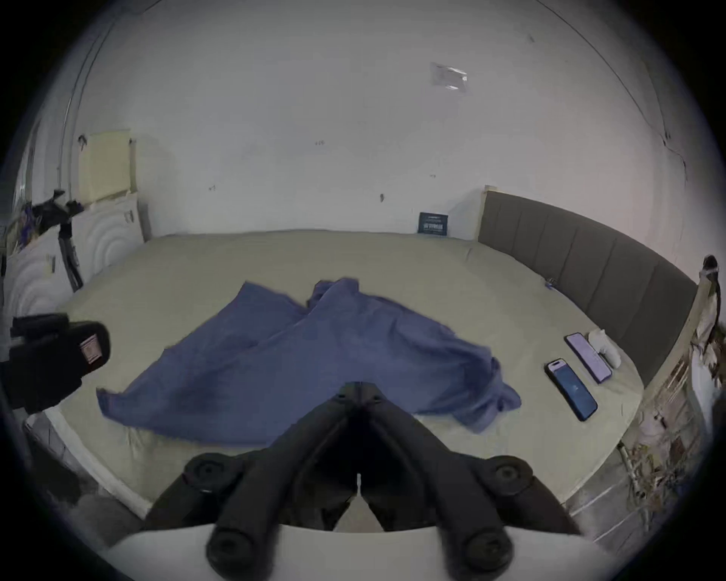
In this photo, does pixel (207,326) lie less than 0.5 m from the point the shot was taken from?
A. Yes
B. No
A
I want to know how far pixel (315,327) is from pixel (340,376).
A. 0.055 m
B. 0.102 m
B
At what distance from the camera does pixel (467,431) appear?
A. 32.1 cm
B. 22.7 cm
B
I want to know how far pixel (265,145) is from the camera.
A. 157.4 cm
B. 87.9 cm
B
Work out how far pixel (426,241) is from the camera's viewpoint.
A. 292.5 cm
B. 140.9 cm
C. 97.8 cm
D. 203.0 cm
C
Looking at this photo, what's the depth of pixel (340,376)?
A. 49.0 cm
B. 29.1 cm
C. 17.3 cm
B
